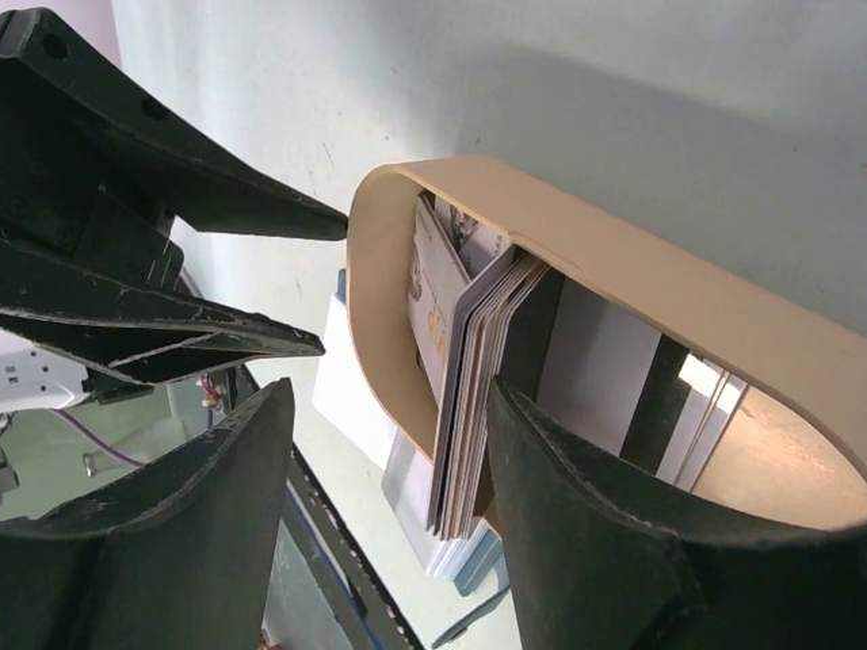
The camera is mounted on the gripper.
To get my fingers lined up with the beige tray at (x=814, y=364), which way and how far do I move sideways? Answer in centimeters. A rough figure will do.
Estimate: 8 centimeters to the right.

